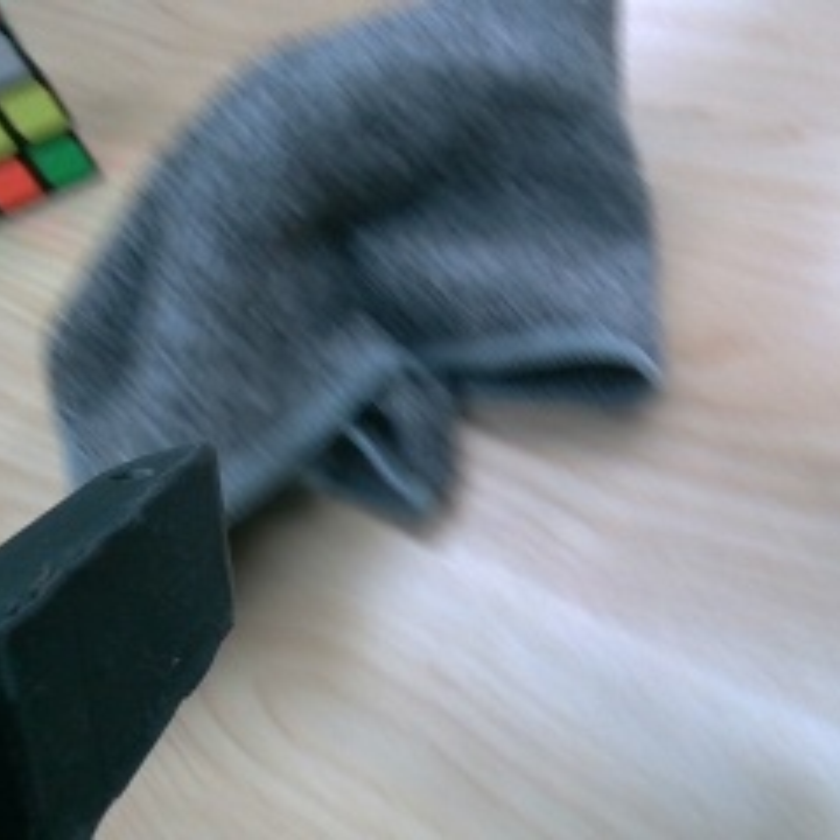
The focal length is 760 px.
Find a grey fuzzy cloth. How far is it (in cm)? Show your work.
Pixel: (376, 257)
Edges: (61, 319), (648, 221)
Span in pixels = √((648 - 61)² + (319 - 221)²) = 595 px
Physical span ≈ 14.3 cm
Distance from the camera = focal length × physical span / span in pixels = 760 × 14.3 / 595 = 18.3 cm
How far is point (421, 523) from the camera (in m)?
0.174
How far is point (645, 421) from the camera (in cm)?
18.6
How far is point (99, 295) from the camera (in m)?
0.175
